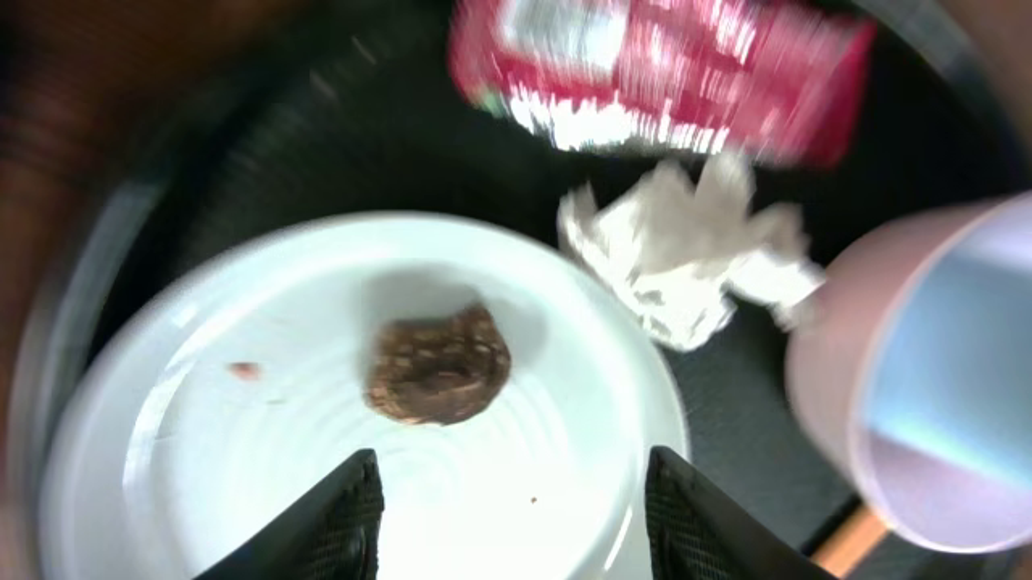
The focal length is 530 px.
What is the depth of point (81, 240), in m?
0.142
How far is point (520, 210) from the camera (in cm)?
16.9
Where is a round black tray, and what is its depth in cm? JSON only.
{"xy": [331, 129], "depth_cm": 15.3}
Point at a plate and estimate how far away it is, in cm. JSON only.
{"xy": [199, 442], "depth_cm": 16.0}
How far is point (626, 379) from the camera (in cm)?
17.8
